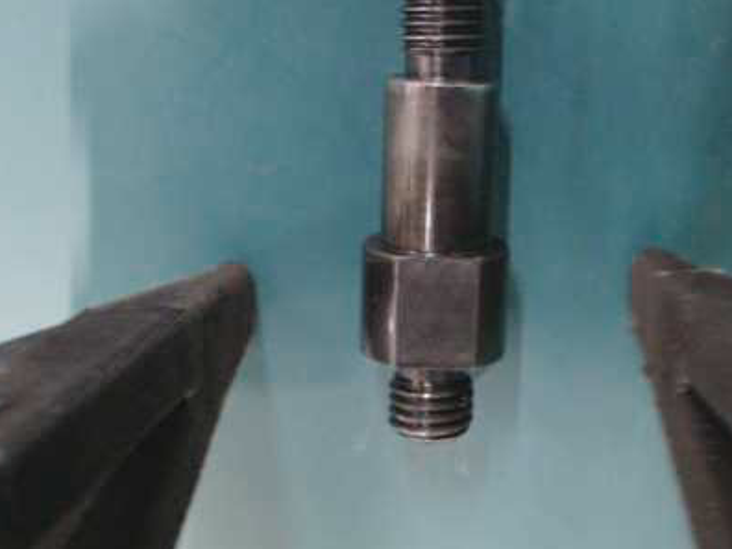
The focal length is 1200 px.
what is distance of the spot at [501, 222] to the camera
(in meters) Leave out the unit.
0.15
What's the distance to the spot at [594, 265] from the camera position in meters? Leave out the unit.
0.15
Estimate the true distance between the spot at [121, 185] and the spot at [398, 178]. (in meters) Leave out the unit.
0.04
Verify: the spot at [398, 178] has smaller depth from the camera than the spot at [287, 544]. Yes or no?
Yes
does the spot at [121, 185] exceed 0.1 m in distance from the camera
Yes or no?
Yes
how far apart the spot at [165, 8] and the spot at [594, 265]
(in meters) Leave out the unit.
0.06
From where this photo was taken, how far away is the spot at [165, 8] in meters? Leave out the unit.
0.15
